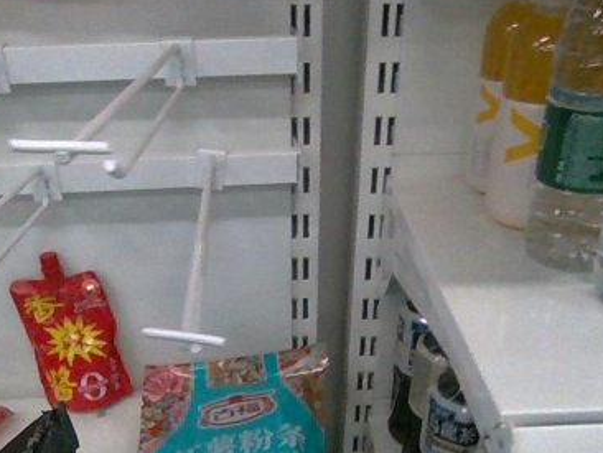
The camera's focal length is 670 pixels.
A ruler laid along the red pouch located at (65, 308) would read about 17.1 cm.
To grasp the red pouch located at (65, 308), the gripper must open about 8.8 cm.
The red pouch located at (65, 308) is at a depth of 66.4 cm.
